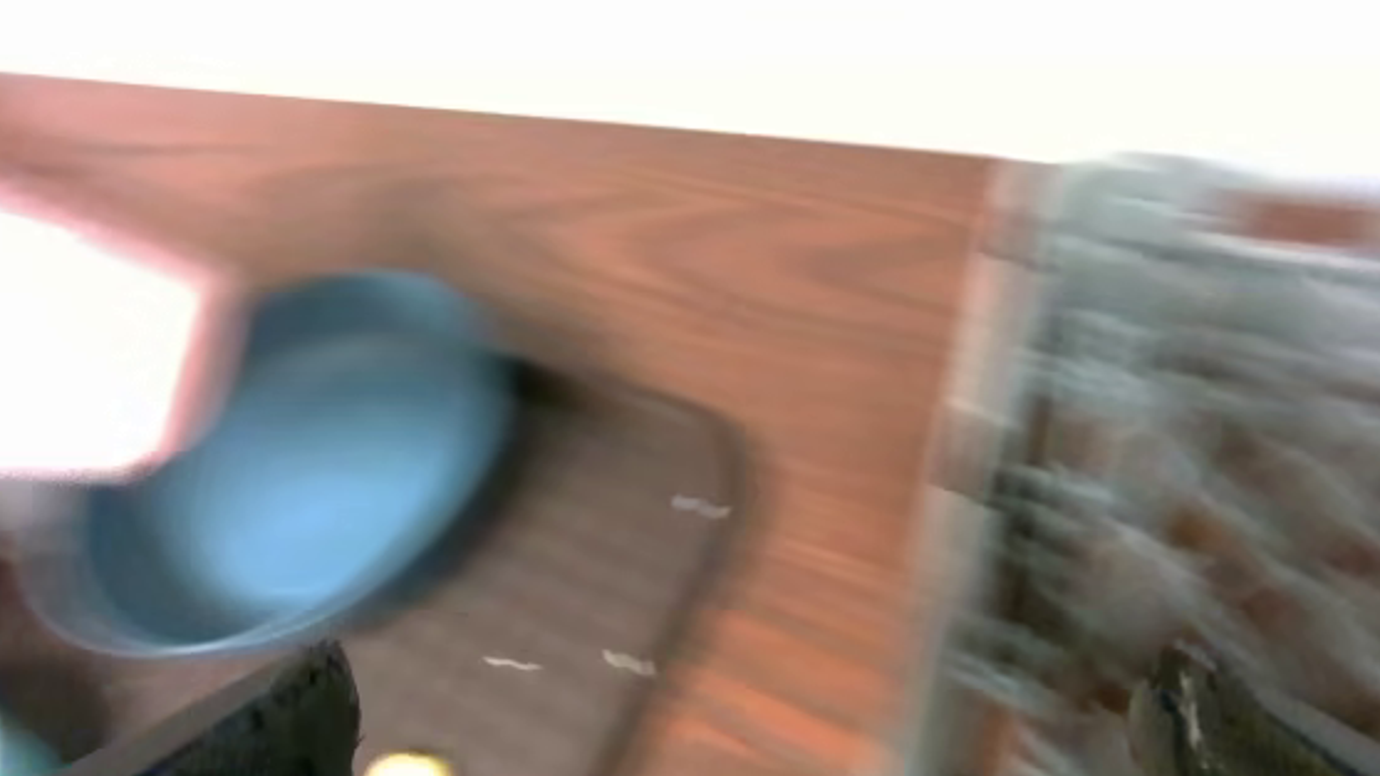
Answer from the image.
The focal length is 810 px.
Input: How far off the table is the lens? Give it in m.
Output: 0.311
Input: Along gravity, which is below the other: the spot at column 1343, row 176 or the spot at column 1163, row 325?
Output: spot at column 1163, row 325
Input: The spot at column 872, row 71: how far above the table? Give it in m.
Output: 0.050
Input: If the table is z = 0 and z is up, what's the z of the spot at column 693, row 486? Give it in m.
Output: 0.000
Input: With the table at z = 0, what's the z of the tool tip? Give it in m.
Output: 0.215
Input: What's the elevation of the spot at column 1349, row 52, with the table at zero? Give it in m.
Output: 0.075
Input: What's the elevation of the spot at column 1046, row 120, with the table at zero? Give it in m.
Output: 0.028
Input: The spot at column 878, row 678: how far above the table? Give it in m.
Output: 0.000
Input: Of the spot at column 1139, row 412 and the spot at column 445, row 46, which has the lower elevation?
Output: spot at column 1139, row 412
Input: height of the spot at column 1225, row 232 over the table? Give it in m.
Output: 0.071
